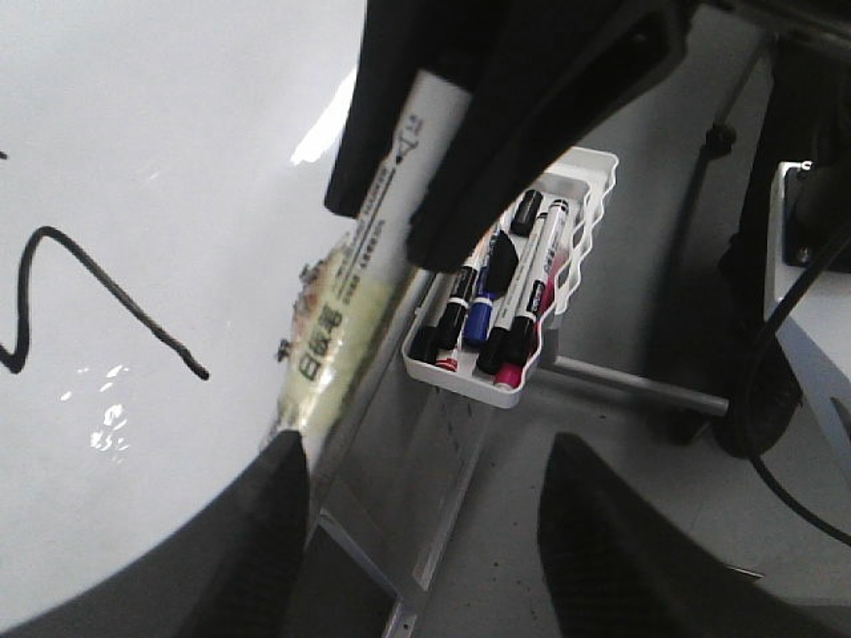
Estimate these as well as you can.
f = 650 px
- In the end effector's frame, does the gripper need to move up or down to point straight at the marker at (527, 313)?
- Down
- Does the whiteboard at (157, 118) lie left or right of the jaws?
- Left
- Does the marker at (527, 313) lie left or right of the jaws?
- Right
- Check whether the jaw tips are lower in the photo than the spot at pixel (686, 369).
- Yes
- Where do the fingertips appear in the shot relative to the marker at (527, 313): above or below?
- Below
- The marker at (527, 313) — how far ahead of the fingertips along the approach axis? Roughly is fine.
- About 32 centimetres
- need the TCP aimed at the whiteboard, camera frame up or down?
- Up
